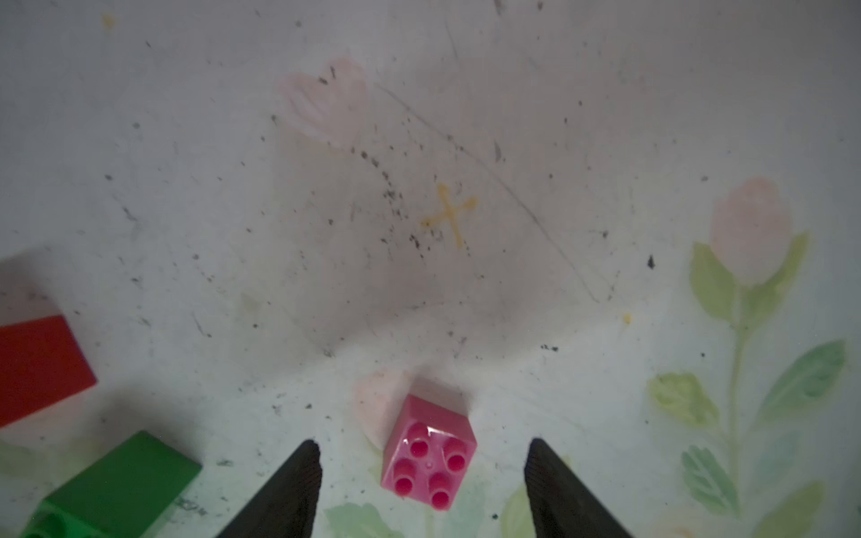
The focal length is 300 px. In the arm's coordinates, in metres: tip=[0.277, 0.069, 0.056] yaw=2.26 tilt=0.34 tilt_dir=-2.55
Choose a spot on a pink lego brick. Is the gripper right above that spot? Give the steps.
Pink lego brick: pixel (429, 453)
Going straight down, the gripper lands at: (421, 383)
Offset right in the image ≈ 0.003 m
Offset up in the image ≈ -0.020 m
Image right, in the arm's axes = (cos(yaw), sin(yaw)) = (cos(2.26), sin(2.26)) = (-0.636, 0.772)
Image up, in the arm's axes = (-sin(yaw), cos(yaw)) = (-0.772, -0.636)
Move = offset right × image right + offset up × image up = 0.003 × (-0.636, 0.772) + (-0.020) × (-0.772, -0.636) = (0.014, 0.015) m
Goal = tip + move = (0.277, 0.069) + (0.014, 0.015) = (0.291, 0.084) m
Length of the move = √(0.014² + 0.015²) = 0.021 m
Lined up (within 0.02 m)? 0.021 ≥ 0.02, so no
